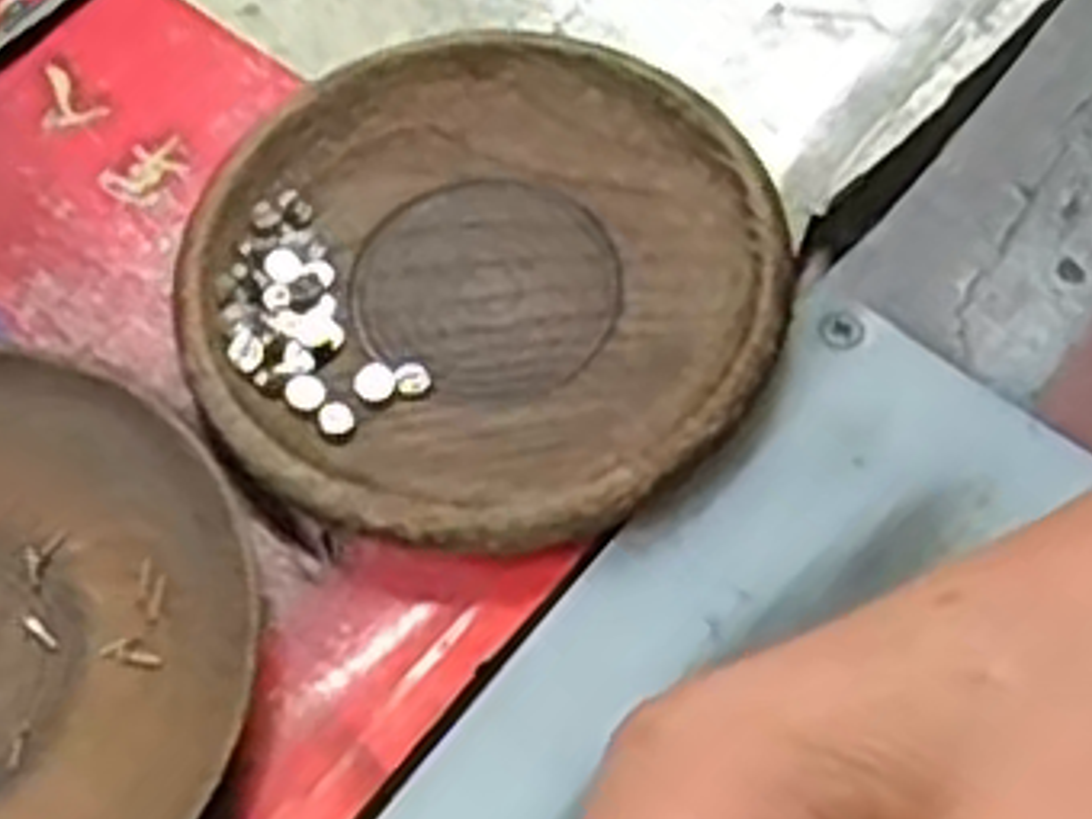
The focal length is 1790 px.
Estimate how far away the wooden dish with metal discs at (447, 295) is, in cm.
34.8
